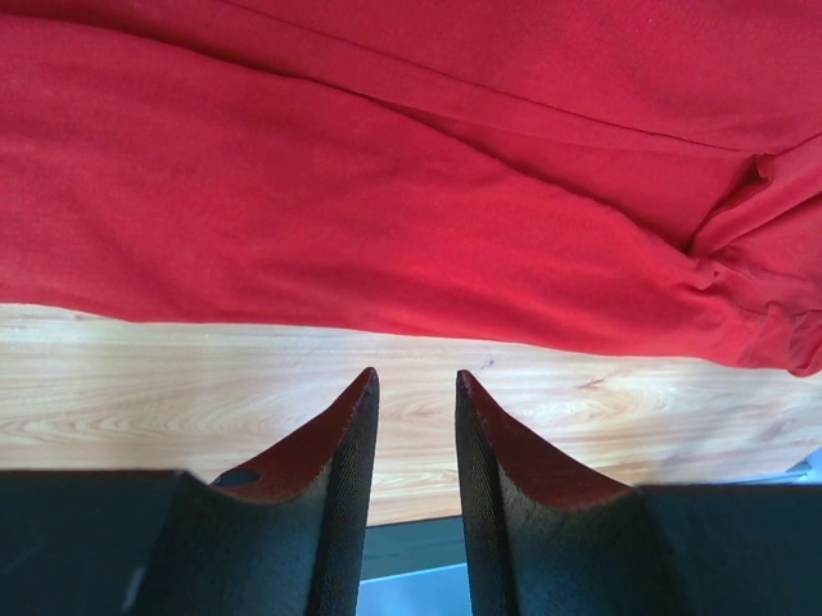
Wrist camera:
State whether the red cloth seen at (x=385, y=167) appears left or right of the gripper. Left
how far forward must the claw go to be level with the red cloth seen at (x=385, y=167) 9.9 cm
